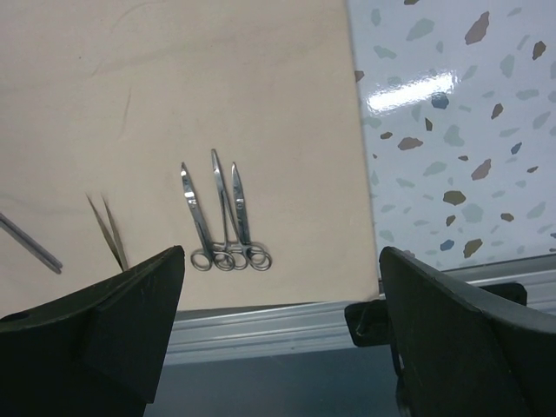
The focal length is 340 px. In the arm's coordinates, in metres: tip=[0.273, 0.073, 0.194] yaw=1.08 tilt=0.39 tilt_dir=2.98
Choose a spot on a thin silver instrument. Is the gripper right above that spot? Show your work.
Thin silver instrument: at (23, 239)
Where the gripper would land: (310, 134)
Error right in the picture ≈ -0.350 m
Error up in the picture ≈ -0.144 m
Picture right, in the arm's axes = (cos(yaw), sin(yaw)) = (cos(1.08), sin(1.08)) = (0.471, 0.882)
Picture up, in the arm's axes = (-sin(yaw), cos(yaw)) = (-0.882, 0.471)
Move = error right · picture right + error up · picture up = -0.350 · (0.471, 0.882) + (-0.144) · (-0.882, 0.471) = (-0.038, -0.377) m
Goal = tip + move = (0.273, 0.073) + (-0.038, -0.377) = (0.235, -0.304) m
Distance to move = √((-0.038)² + (-0.377)²) = 0.379 m
Lined up (within 0.02 m)? 0.379 ≥ 0.02, so no
